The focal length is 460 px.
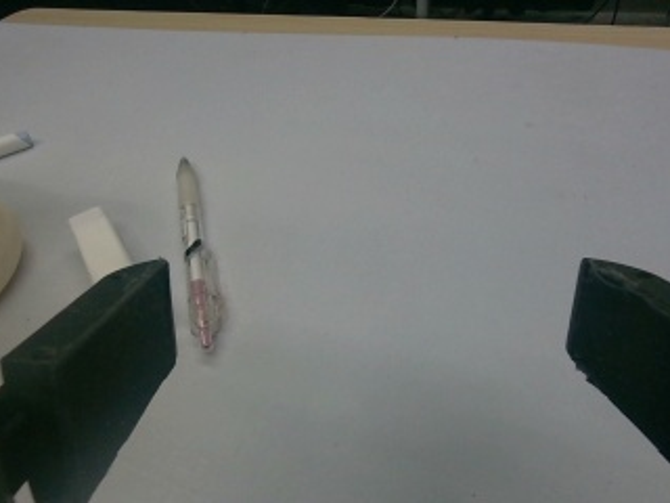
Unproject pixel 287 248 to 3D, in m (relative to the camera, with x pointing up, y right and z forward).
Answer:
(0.002, -0.025, 0.237)

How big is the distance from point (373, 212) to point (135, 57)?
31.5 centimetres

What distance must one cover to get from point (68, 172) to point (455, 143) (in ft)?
0.843

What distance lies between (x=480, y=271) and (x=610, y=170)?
108 millimetres

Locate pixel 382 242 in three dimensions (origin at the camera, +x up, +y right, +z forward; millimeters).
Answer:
(5, 24, 234)

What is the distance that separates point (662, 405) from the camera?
7.2 centimetres

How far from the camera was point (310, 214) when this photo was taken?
253 millimetres

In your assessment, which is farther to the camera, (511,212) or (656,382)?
(511,212)

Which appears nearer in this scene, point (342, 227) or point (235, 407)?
point (235, 407)

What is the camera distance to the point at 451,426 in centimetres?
16.8

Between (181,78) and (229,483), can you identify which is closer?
(229,483)

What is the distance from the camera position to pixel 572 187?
0.812ft

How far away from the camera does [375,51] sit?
380 millimetres

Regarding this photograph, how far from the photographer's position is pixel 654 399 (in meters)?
0.073

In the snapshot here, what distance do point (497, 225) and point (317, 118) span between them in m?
0.150

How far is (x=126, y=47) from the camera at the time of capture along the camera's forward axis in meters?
0.442

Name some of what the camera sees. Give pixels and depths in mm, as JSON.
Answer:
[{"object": "short white tube", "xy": [99, 242], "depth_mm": 227}]

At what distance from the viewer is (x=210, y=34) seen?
0.442 m
